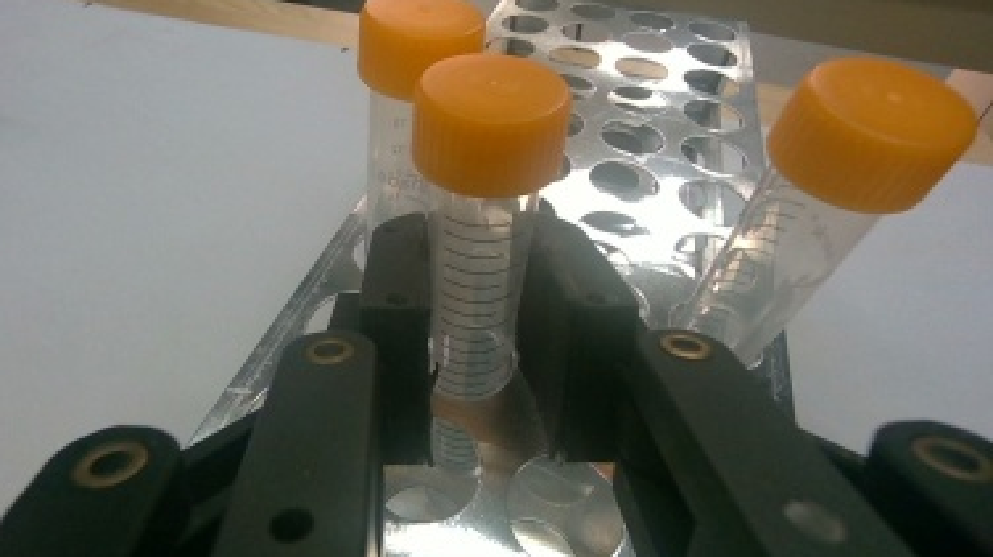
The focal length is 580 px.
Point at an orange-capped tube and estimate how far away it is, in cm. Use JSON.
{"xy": [492, 104], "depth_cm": 6.4}
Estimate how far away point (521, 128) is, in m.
0.062
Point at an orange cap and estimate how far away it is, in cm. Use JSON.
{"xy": [870, 135], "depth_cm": 7.0}
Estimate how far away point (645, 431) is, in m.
0.072
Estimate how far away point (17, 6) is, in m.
0.397
